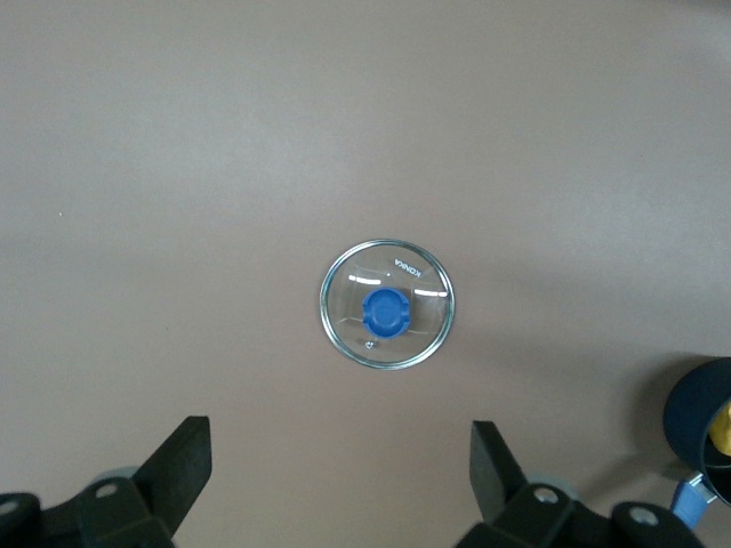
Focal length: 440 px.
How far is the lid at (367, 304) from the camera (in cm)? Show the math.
Actual span ≈ 17.3 cm
Endpoints: (320, 304), (454, 304)
Span in the image = 454 - 320 = 134 px
Distance from the camera = focal length · actual span / span in the image = 440 · 17.3 / 134 = 56.8 cm
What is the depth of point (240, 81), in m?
0.55
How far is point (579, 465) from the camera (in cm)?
59.5
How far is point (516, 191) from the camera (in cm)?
54.9
